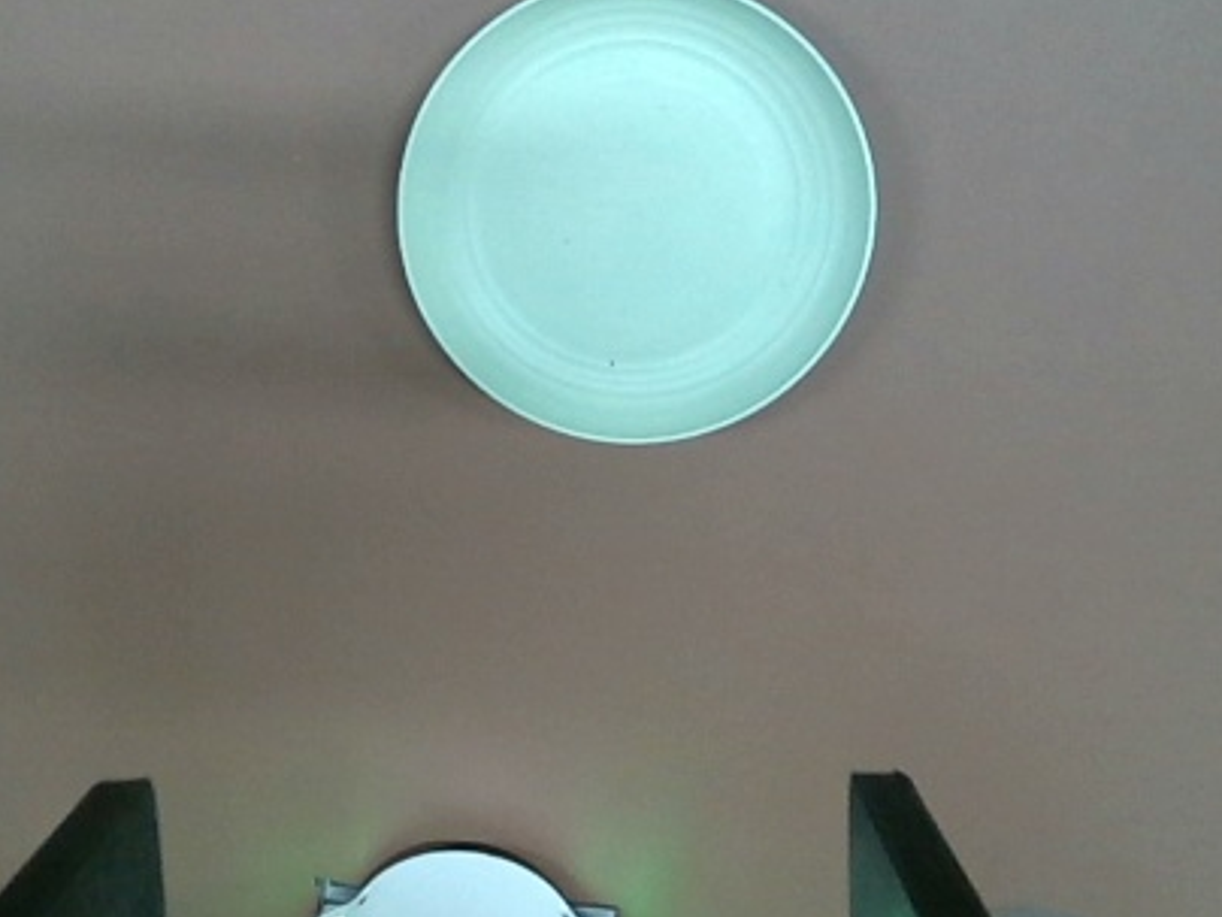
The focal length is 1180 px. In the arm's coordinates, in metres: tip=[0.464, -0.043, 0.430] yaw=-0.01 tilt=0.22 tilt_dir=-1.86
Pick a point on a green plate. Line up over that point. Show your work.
Green plate: at (639, 192)
Going straight down, the gripper lands at: (604, 208)
Gap right in the image ≈ 0.018 m
Gap up in the image ≈ 0.008 m
Image right, in the arm's axes = (cos(yaw), sin(yaw)) = (cos(-0.01), sin(-0.01)) = (1.000, -0.010)
Image up, in the arm's axes = (-sin(yaw), cos(yaw)) = (0.010, 1.000)
Move = gap right · image right + gap up · image up = 0.018 · (1.000, -0.010) + 0.008 · (0.010, 1.000) = (0.018, 0.008) m
Goal = tip + move = (0.464, -0.043) + (0.018, 0.008) = (0.482, -0.035) m
Distance to move = √(0.018² + 0.008²) = 0.01970 m
Lined up before moving (within 0.02 m)? 0.01970 < 0.02, so yes
